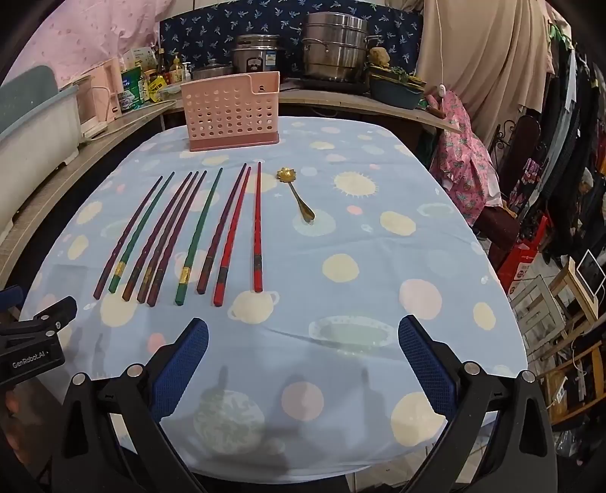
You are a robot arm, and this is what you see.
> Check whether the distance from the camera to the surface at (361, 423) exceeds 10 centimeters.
yes
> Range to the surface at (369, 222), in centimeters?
around 27 centimeters
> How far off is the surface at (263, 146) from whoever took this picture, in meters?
around 0.41 meters
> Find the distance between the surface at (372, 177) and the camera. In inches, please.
around 14 inches
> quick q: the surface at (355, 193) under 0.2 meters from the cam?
no
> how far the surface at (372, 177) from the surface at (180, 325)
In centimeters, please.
around 33 centimeters
